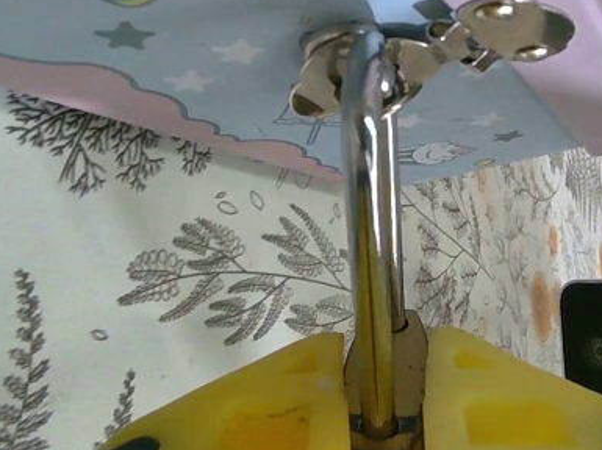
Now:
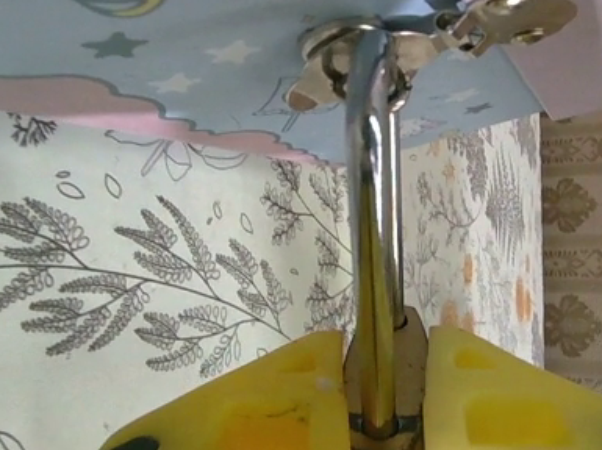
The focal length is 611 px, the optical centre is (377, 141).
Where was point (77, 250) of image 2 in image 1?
[237, 257]
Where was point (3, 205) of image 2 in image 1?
[183, 226]
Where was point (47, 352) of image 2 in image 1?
[225, 343]
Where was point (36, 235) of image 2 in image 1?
[207, 248]
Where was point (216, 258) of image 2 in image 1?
[339, 253]
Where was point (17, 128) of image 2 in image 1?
[185, 161]
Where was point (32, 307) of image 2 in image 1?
[210, 307]
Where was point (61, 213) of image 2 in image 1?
[223, 227]
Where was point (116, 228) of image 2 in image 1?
[263, 236]
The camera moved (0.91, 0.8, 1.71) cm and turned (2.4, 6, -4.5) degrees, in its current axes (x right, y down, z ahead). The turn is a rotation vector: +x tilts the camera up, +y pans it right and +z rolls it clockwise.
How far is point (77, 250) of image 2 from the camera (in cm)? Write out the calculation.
Same point in image 1: (237, 257)
Lens distortion: small
Without the rotation = (237, 257) rotated by (-2.4, -6, 4.5) degrees = (156, 273)
Disparity in x = 156 - 77 = 79 px
Pixels from centre = 156 - 377 = -221 px
Depth = (focal length * move right - pixels from centre * move ahead) / disparity = (611 * 0.91 - (-221) * 1.71) / 79 = (556.01 - (-377.91)) / 79 = 933.92 / 79 = 11.8 cm
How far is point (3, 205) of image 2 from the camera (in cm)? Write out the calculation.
Same point in image 1: (183, 226)
Lens distortion: small
Without the rotation = (183, 226) rotated by (-2.4, -6, 4.5) degrees = (101, 237)
Disparity in x = 101 - 3 = 98 px
Pixels from centre = 101 - 377 = -276 px
Depth = (focal length * move right - pixels from centre * move ahead) / disparity = (611 * 0.91 - (-276) * 1.71) / 98 = (556.01 - (-471.96)) / 98 = 1027.97 / 98 = 10.5 cm
